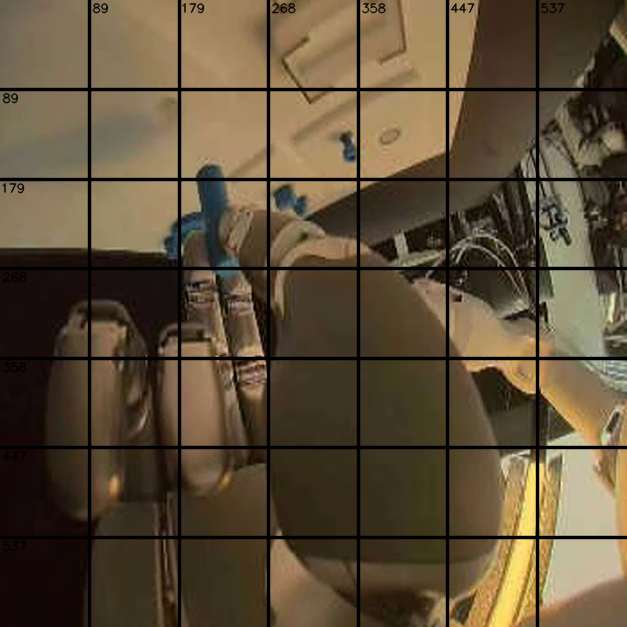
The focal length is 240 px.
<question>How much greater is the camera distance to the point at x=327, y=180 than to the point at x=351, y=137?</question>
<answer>Taking the point at x=351, y=137 as the reference, the point at x=327, y=180 is farther away by 0.074 metres.</answer>
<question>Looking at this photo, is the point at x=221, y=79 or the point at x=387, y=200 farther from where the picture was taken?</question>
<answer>Between the point at x=221, y=79 and the point at x=387, y=200, the object deeper in the scene is the point at x=387, y=200.</answer>
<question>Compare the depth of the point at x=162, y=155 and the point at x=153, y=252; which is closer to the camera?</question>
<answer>Of the point at x=153, y=252 and the point at x=162, y=155, the one nearer the lens is the point at x=162, y=155.</answer>
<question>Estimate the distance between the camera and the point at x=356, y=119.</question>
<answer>As far as I can tell, the point at x=356, y=119 is 0.179 metres from the camera.</answer>
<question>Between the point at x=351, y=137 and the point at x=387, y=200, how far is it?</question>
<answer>The point at x=387, y=200 and the point at x=351, y=137 sit about 0.230 metres from each other.</answer>
